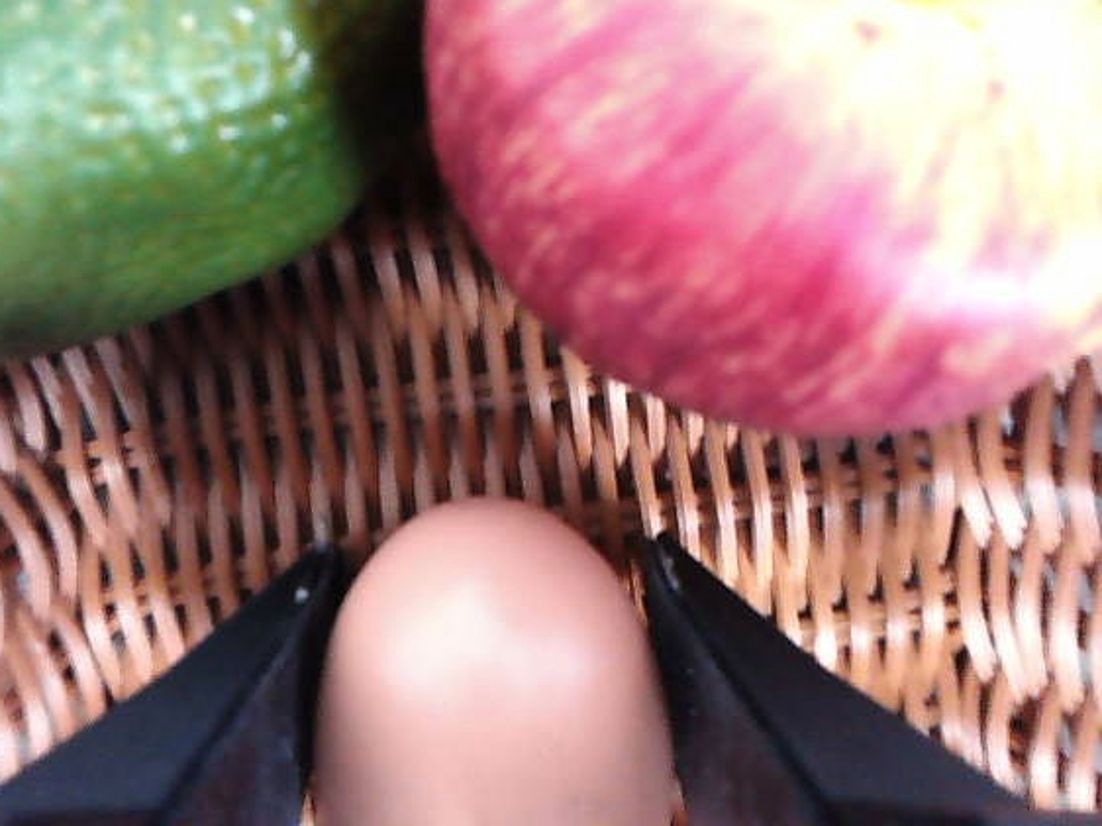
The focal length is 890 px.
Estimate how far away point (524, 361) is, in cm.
12.6
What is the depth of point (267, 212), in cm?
8.8
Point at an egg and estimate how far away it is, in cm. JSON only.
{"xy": [489, 693], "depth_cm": 9.4}
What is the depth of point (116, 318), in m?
0.095
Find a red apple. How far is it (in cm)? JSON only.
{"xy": [769, 138], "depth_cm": 5.2}
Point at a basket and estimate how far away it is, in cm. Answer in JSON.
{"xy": [63, 513], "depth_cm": 13.0}
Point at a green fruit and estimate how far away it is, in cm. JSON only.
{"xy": [128, 91], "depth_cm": 7.3}
